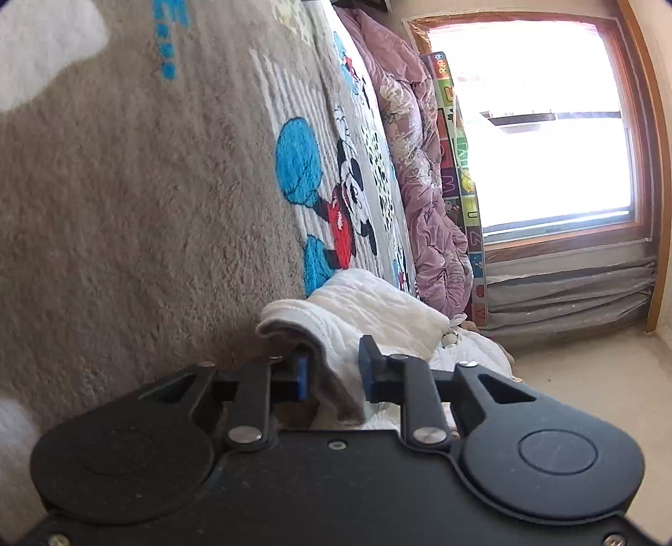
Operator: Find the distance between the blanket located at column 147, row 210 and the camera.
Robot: 10.8 centimetres
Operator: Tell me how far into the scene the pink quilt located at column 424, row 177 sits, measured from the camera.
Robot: 139.1 centimetres
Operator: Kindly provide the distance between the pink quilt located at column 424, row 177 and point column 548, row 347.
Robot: 153.8 centimetres
